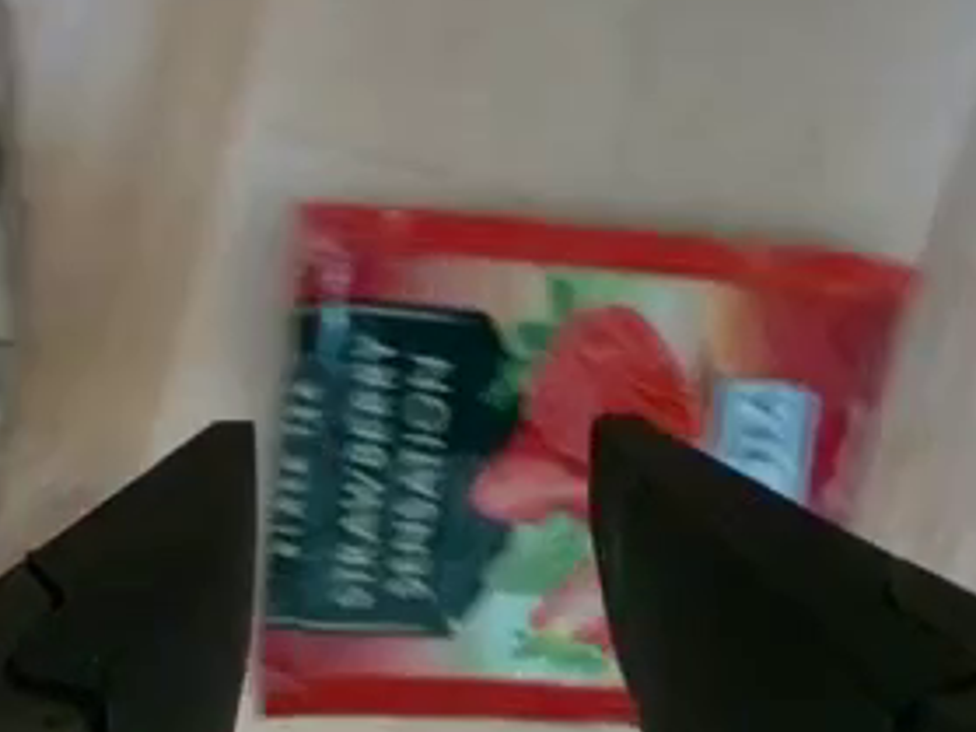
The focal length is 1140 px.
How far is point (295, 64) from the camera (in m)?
0.131
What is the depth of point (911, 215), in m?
0.139
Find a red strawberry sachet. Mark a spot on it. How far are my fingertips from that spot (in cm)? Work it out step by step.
Where the fingertips would meet: pixel (433, 475), depth ≈ 11.0 cm
Red strawberry sachet: pixel (498, 330), depth ≈ 13.7 cm
Ahead = object depth - fingertip depth = 13.7 - 11.0 = 2.7 cm
Right of the fingertips ≈ 1.0 cm
Down from the fingertips ≈ -1.3 cm
Distance = √(ahead² + right² + down²) = √(2.7² + 1.0² + (-1.3)²) = 3.2 cm
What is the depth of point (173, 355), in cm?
13.7
